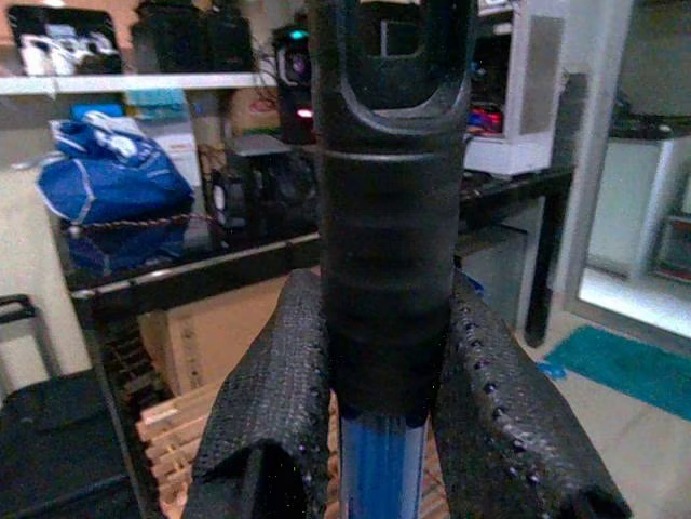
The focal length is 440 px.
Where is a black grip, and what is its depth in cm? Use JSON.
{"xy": [390, 114], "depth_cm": 6.3}
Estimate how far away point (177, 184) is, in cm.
108.8
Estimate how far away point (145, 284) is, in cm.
71.8
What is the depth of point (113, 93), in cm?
117.0
